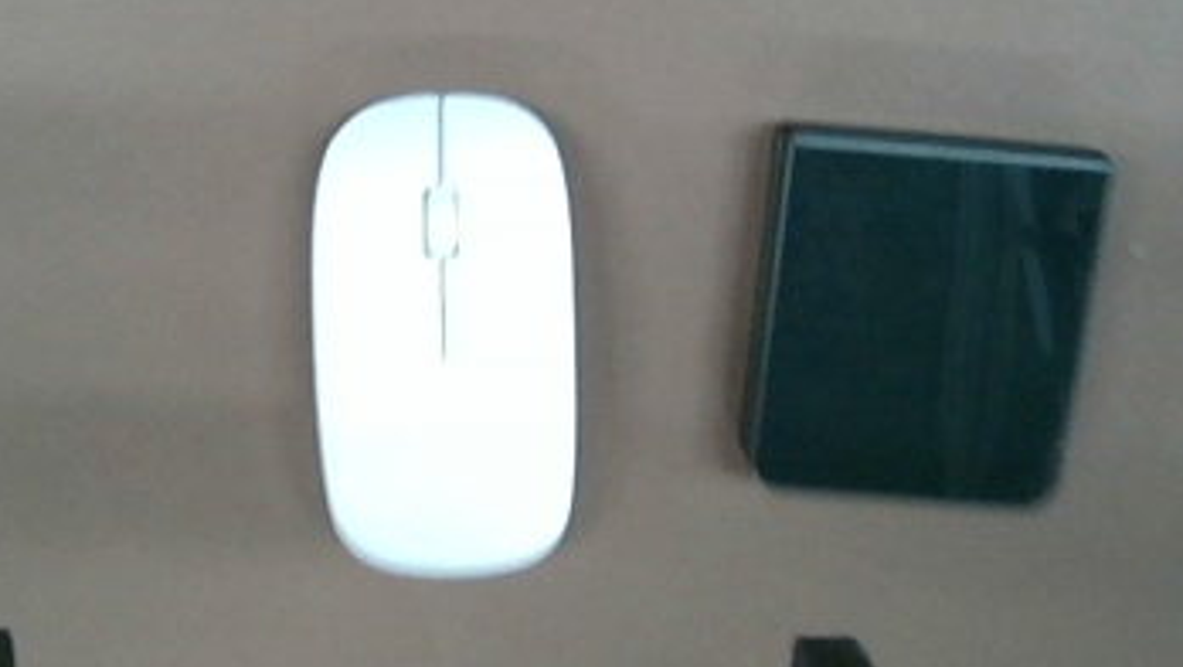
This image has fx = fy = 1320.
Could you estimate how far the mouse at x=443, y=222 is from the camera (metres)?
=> Its depth is about 0.282 metres.
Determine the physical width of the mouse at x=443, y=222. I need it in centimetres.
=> Approximately 5.6 centimetres.
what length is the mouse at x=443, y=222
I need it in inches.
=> close to 4.4 inches
